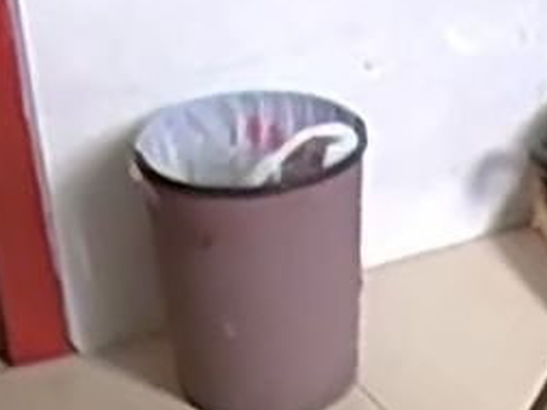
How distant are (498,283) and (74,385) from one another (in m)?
0.549

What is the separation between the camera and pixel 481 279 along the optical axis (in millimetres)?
1866

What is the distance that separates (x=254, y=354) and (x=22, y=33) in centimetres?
39.6

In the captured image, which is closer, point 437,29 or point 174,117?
point 174,117

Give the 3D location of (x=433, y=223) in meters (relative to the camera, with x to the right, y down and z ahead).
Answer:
(0.192, 0.022, 1.818)

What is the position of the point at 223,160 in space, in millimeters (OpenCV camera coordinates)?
(-53, -47, 1605)

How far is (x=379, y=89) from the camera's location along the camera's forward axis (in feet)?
5.725

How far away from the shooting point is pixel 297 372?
1.531 m

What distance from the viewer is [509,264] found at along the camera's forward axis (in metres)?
1.862

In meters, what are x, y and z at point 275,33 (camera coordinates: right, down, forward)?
(0.002, -0.189, 1.677)

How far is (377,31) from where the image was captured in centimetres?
173.8

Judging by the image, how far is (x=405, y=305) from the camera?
1.814m

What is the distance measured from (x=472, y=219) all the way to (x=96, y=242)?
0.483 metres

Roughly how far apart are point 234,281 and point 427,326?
1.413 feet

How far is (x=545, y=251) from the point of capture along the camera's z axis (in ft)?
5.839

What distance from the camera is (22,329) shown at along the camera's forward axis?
1634 millimetres

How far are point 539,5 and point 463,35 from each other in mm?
113

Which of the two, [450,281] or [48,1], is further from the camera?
[450,281]

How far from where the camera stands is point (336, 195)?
1.509 m

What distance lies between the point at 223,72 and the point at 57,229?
0.251 m
